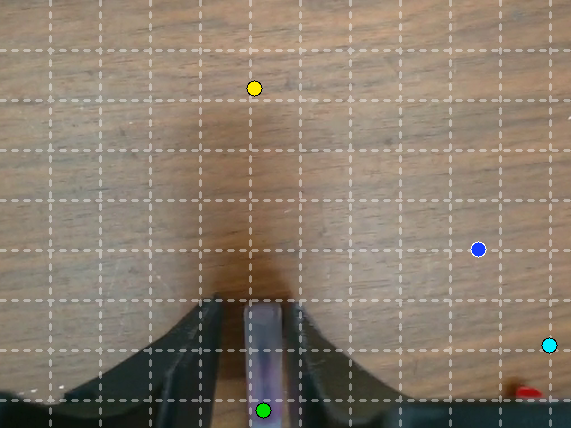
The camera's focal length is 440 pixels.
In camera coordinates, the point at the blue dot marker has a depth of 16 centimeters.
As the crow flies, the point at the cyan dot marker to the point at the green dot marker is 11 centimeters.
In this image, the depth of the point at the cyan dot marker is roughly 16 centimeters.
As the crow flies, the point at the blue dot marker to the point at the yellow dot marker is 9 centimeters.
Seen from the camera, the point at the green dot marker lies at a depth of 14 centimeters.
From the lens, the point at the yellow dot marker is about 14 centimeters away.
